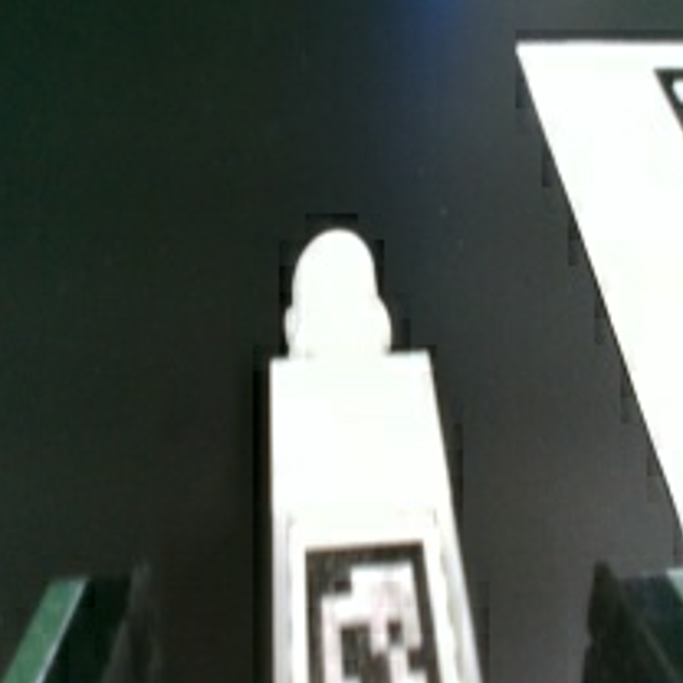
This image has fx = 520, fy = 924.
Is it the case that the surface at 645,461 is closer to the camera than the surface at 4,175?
yes
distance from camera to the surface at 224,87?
17.9 cm
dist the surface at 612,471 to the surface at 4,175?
17.7 cm
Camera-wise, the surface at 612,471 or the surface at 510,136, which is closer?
the surface at 612,471
